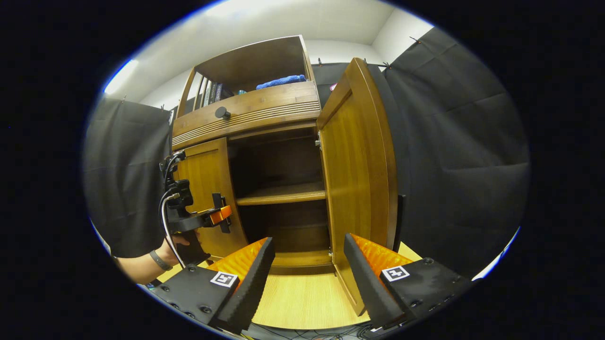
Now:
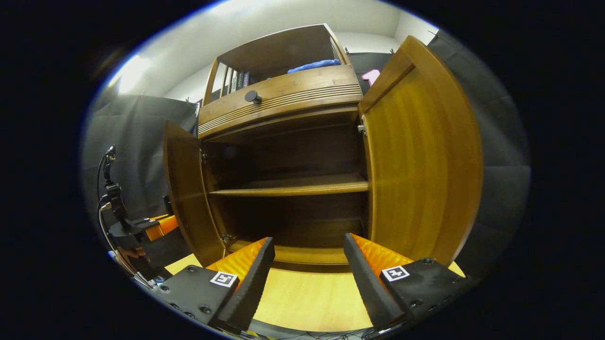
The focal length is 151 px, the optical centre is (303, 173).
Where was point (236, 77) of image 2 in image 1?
[209, 88]
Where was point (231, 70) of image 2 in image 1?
[206, 80]
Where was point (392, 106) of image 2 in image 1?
[337, 126]
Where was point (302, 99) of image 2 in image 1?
[267, 116]
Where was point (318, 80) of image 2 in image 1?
[282, 98]
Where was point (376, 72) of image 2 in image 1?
hidden
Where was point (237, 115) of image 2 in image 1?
[208, 129]
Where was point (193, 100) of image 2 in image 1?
[168, 108]
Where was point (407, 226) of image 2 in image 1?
[353, 229]
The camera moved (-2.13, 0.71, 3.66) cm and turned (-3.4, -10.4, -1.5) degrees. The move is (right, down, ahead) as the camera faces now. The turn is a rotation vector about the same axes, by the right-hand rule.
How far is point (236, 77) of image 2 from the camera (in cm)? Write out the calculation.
Same point in image 1: (209, 88)
Lens distortion: too large to triangulate
Depth ≈ 54.6 cm
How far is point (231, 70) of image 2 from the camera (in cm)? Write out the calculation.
Same point in image 1: (206, 80)
Lens distortion: too large to triangulate
Depth ≈ 55.4 cm
